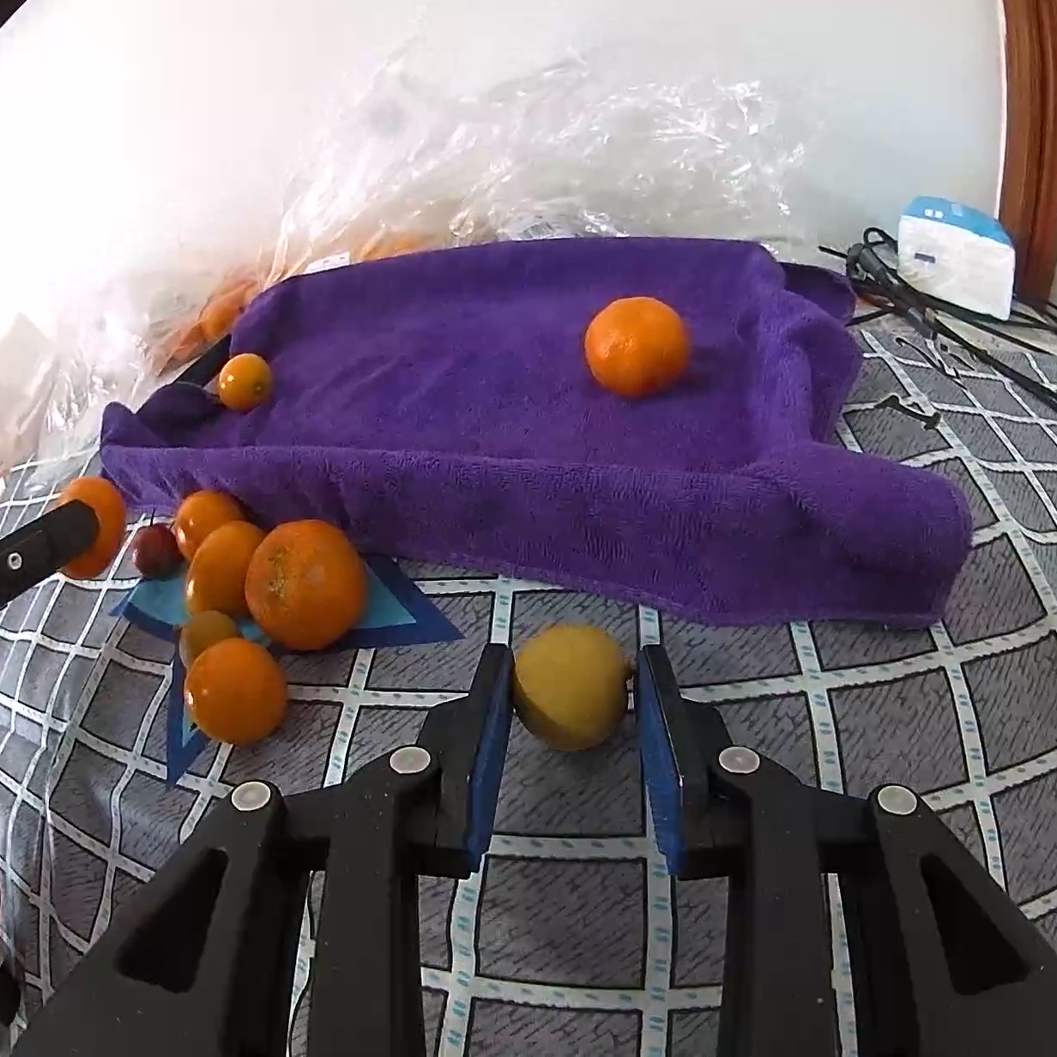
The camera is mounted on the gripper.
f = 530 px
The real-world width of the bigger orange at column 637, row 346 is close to 4.2 centimeters.
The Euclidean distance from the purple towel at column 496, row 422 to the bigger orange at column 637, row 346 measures 6.5 centimeters.
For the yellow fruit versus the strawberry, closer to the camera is the yellow fruit.
